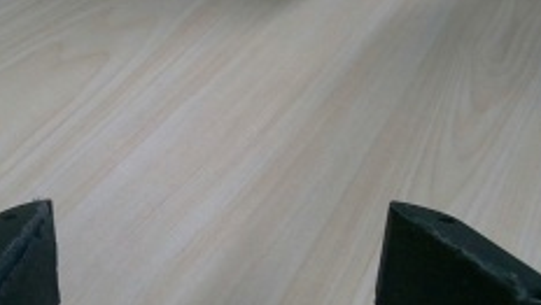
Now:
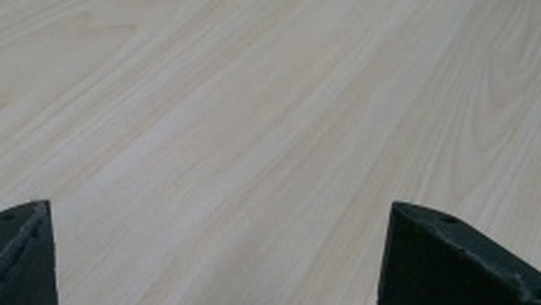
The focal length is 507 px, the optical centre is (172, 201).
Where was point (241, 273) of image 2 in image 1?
out of view
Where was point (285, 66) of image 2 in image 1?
[261, 84]
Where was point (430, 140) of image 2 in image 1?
[409, 152]
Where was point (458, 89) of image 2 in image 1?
[438, 95]
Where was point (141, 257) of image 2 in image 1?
[115, 296]
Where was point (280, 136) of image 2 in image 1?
[256, 159]
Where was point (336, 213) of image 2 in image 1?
[312, 236]
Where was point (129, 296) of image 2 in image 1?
out of view
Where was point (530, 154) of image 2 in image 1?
[512, 160]
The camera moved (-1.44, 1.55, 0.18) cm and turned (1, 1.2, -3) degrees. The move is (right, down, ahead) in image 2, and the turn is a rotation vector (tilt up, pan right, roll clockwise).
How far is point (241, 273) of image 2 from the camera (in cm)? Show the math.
Same point in image 1: out of view, so can't triangulate
Depth by eye ≈ 17.4 cm
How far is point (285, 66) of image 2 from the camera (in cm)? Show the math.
Same point in image 1: (261, 84)
Lens distortion: small
Without the rotation = (261, 84) rotated by (-1, -1.2, 3) degrees = (255, 98)
Shift in y = 98 − 66 = 32 px
Pixels from centre = 98 − 201 = -103 px
Depth = (focal length × move down − pixels from centre × move ahead) / shift = (507 × 1.55 − (-103) × 0.18) / 32 = (785.85 − (-18.54)) / 32 = 804.39 / 32 = 25.1 cm
